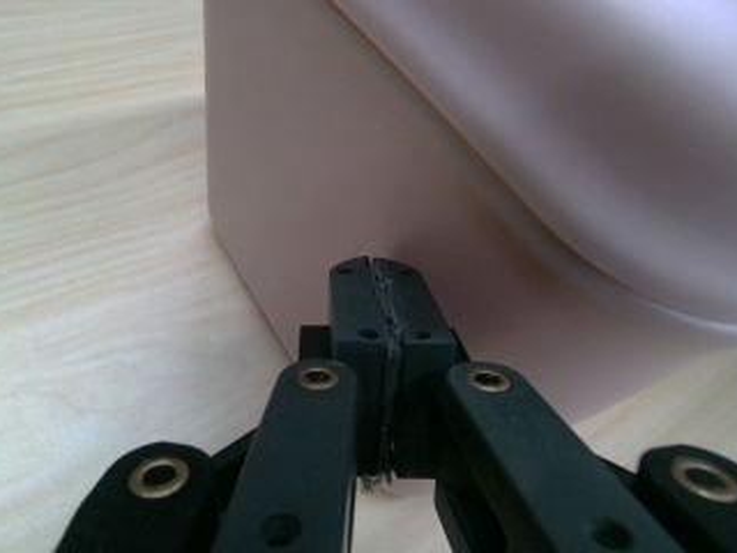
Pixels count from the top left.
Depth check: is the surface at (611, 427) in front of the surface at (438, 146) from the camera's point of view?
Options: Yes | No
Answer: No
Depth check: is the surface at (415, 268) in front of the surface at (295, 342) from the camera's point of view?
Options: Yes | No
Answer: Yes
Depth check: is the surface at (494, 229) in front of the surface at (261, 192) from the camera's point of view?
Options: Yes | No
Answer: Yes
Tell me how far into the scene the surface at (365, 148) sits, measured from the camera.
Options: 10 cm | 5 cm
Answer: 10 cm
What is the Euclidean distance between the surface at (494, 229) and the surface at (611, 427)?
Options: 27 cm | 9 cm | 16 cm
Answer: 16 cm
How long would a straight line from the surface at (295, 342) to the surface at (438, 146) be?
Options: 37 cm | 11 cm | 66 cm | 20 cm
Answer: 11 cm
